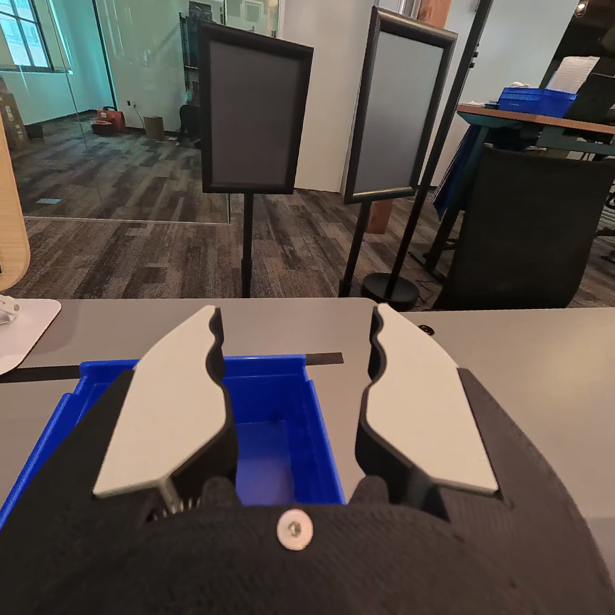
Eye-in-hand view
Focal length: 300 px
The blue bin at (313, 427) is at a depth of 0.27 m.
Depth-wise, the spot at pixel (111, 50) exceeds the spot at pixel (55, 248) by 2.80 m.
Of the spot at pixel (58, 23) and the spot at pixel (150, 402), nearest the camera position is the spot at pixel (150, 402).
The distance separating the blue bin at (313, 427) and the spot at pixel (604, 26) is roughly 7.62 m.
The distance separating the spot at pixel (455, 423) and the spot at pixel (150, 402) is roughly 0.08 m.
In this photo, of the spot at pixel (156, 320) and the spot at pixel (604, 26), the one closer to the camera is the spot at pixel (156, 320).
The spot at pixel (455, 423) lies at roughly 0.07 m from the camera.
